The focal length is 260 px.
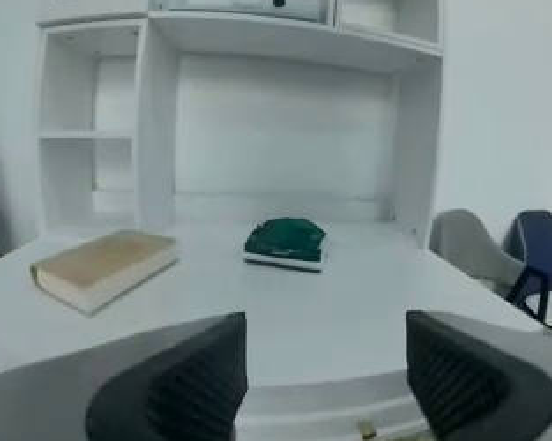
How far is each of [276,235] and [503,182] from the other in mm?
1009

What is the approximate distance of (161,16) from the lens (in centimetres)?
46.4

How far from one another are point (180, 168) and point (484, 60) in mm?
1168

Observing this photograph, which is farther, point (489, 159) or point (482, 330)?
point (489, 159)

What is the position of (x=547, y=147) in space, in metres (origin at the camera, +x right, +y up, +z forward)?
(1.256, 0.306, 0.815)

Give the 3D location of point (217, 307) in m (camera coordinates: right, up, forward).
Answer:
(-0.092, -0.136, 0.418)

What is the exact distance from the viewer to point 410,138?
2.285 feet

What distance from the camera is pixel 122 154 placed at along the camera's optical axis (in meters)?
0.784

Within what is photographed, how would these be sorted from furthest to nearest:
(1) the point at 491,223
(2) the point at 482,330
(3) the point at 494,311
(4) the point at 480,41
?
(1) the point at 491,223 > (4) the point at 480,41 > (3) the point at 494,311 > (2) the point at 482,330

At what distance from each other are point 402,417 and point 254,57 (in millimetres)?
907

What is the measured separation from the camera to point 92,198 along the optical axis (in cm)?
80.3

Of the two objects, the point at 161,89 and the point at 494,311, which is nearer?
the point at 494,311

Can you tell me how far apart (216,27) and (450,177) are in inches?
35.53

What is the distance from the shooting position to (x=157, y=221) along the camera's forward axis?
0.701m

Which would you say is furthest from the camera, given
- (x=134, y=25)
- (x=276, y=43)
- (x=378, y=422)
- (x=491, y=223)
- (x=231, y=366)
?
(x=491, y=223)

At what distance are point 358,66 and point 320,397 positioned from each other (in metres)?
0.820

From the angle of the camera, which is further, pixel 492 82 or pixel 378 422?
pixel 492 82

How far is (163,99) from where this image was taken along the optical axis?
647 millimetres

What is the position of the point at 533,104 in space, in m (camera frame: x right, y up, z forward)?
(1.112, 0.480, 0.753)

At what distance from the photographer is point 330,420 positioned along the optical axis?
300mm

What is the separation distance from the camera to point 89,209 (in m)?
0.784

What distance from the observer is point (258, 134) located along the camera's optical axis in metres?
0.788

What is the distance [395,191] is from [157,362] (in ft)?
2.812
